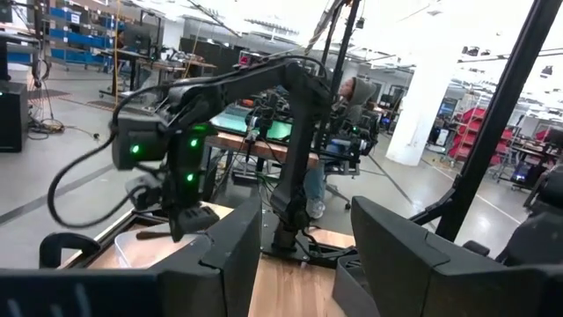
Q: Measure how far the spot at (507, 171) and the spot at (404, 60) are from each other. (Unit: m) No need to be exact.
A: 2.91 meters.
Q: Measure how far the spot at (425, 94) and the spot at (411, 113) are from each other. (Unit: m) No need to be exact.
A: 0.37 meters.
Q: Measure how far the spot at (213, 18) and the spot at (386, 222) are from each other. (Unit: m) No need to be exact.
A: 5.65 meters.
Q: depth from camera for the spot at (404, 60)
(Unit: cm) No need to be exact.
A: 506 centimeters.
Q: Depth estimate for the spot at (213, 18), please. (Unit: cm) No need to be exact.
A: 498 centimeters.
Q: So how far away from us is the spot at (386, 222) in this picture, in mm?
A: 81 millimeters.
